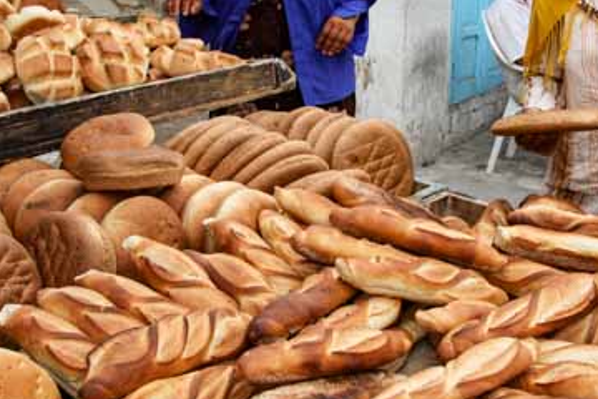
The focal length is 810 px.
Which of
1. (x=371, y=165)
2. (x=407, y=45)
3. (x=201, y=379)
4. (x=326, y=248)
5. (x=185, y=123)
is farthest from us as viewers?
(x=407, y=45)

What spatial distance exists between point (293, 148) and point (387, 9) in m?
4.01

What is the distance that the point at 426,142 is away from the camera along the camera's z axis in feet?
21.9

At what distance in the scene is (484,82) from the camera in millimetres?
7466

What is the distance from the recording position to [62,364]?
1.29 meters

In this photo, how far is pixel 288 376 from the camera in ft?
4.11

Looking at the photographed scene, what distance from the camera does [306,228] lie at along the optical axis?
1.73 metres

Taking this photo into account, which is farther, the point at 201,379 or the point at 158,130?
the point at 158,130

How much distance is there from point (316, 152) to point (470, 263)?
0.71m

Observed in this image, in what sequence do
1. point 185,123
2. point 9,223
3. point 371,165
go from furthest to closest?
point 185,123, point 371,165, point 9,223

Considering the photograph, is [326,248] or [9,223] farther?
[9,223]

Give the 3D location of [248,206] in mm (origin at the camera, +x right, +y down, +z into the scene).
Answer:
(-112, 15, 1827)

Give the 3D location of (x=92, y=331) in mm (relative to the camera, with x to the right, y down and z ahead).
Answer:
(-338, 216, 1365)

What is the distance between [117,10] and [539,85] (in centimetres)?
1067

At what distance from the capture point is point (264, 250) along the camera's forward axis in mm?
1690

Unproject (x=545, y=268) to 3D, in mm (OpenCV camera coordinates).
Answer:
(502, 140, 1628)

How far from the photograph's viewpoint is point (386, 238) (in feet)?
5.31

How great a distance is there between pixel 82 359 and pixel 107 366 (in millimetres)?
61

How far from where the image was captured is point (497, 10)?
20.0 feet

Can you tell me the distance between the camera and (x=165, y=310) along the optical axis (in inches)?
56.8

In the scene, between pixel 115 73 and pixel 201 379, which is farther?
pixel 115 73

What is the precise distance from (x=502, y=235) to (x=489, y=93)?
616 cm

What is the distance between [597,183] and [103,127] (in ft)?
5.31
